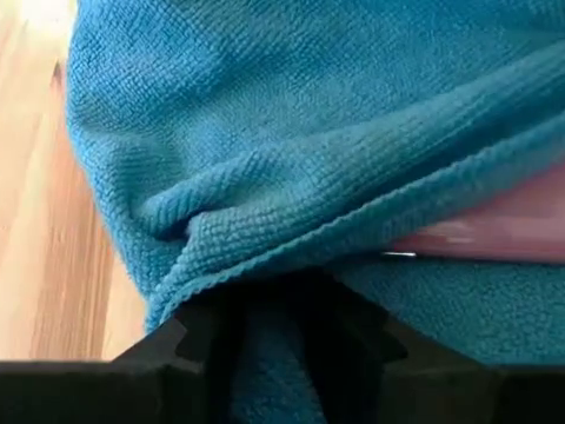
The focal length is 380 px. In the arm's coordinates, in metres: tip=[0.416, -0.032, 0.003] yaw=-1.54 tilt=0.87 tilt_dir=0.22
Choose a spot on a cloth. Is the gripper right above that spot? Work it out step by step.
Cloth: at (267, 333)
Spot straight below the gripper: (268, 282)
Offset right in the image ≈ 0.000 m
Offset up in the image ≈ -0.016 m
Image right, in the arm's axes = (cos(yaw), sin(yaw)) = (cos(-1.54), sin(-1.54)) = (0.031, -1.000)
Image up, in the arm's axes = (-sin(yaw), cos(yaw)) = (1.000, 0.031)
Move = offset right × image right + offset up × image up = 0.000 × (0.031, -1.000) + (-0.016) × (1.000, 0.031) = (-0.016, 0.000) m
New position = tip + move = (0.416, -0.032) + (-0.016, 0.000) = (0.400, -0.032) m
Length of the move = √((-0.016)² + 0.000²) = 0.016 m
Lined up (within 0.02 m)? 0.016 < 0.02, so yes
